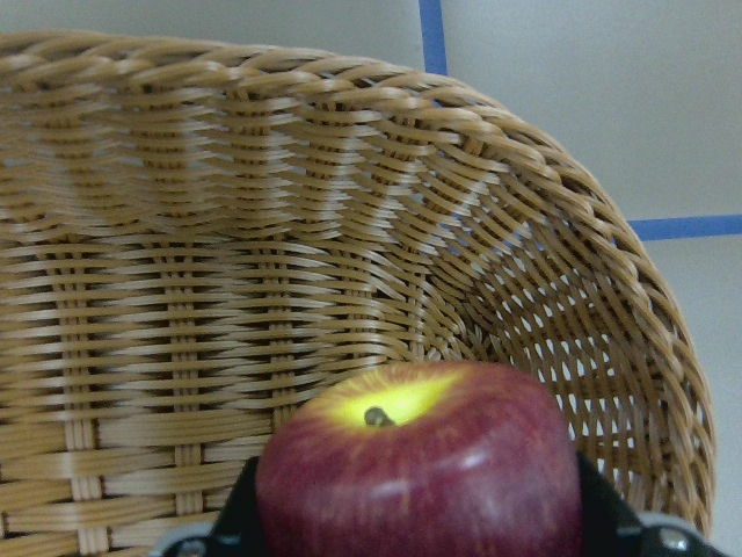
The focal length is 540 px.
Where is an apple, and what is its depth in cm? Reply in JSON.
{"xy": [423, 458], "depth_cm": 11.9}
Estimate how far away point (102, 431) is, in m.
0.182
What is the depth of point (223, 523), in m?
0.119
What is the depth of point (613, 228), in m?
0.172
